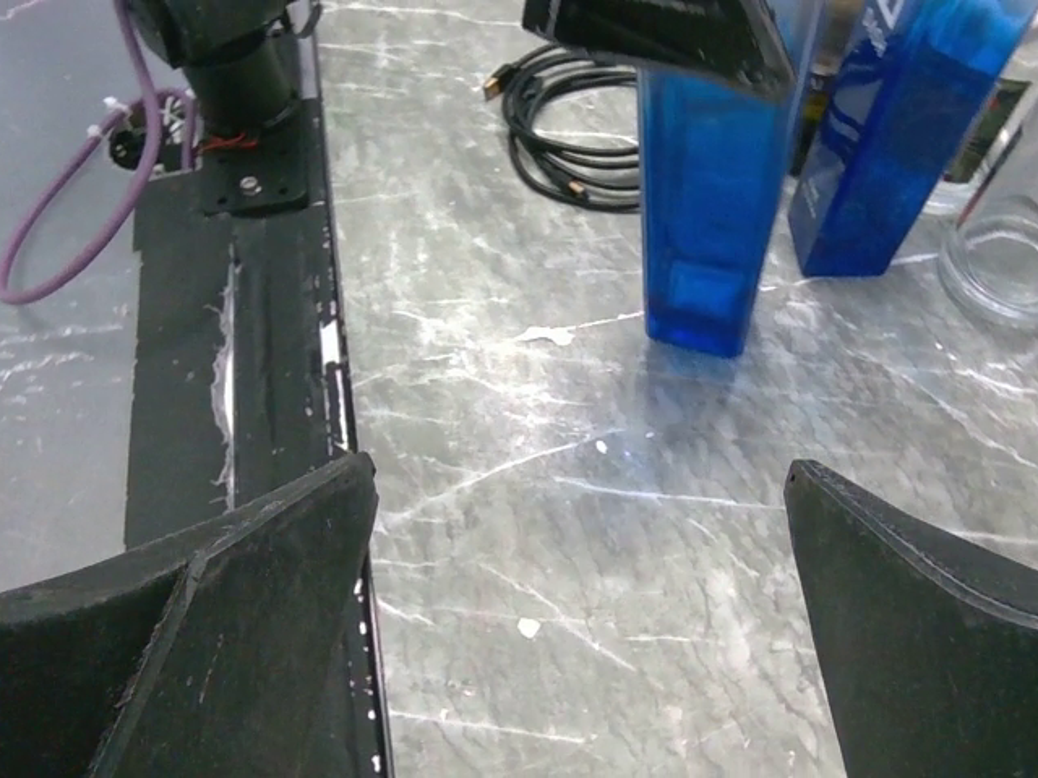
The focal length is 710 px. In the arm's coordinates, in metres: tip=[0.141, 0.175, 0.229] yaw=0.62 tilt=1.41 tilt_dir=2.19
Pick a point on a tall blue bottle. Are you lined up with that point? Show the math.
Tall blue bottle: at (928, 52)
Where the gripper would land, going straight down: (584, 660)
Gap right in the image ≈ 0.160 m
Gap up in the image ≈ 0.248 m
Image right, in the arm's axes = (cos(yaw), sin(yaw)) = (cos(0.62), sin(0.62)) = (0.814, 0.581)
Image up, in the arm's axes = (-sin(yaw), cos(yaw)) = (-0.581, 0.814)
Move = gap right × image right + gap up × image up = 0.160 × (0.814, 0.581) + 0.248 × (-0.581, 0.814) = (-0.014, 0.295) m
Goal = tip + move = (0.141, 0.175) + (-0.014, 0.295) = (0.127, 0.470) m
Length of the move = √((-0.014)² + 0.295²) = 0.295 m
Lined up (within 0.02 m)? 0.295 ≥ 0.02, so no
